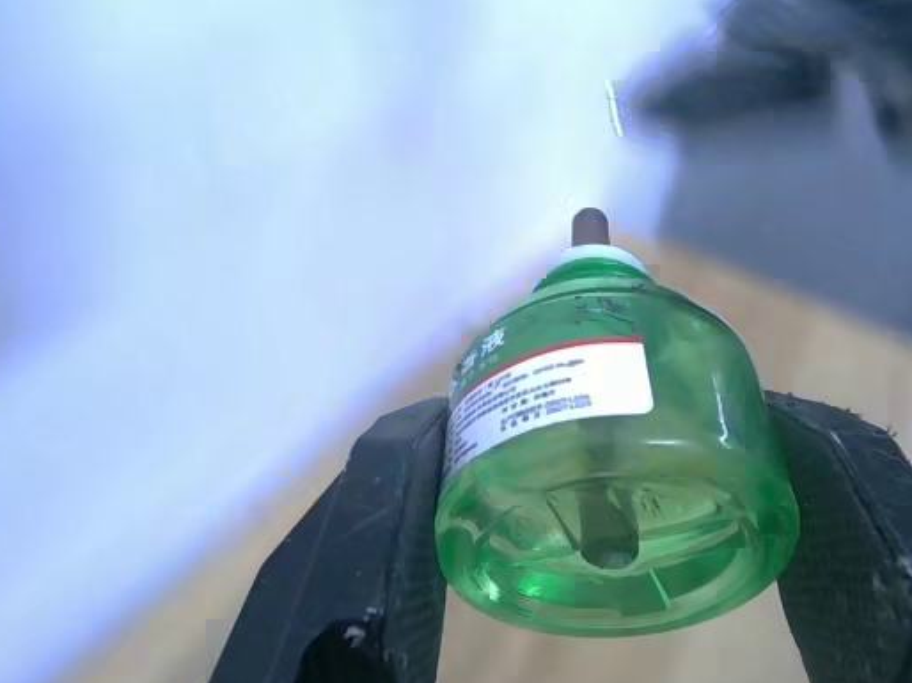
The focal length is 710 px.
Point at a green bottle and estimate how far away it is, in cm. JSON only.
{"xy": [620, 501], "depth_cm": 7.5}
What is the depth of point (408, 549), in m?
0.07
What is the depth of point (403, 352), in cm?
36.8
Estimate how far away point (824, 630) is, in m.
0.07
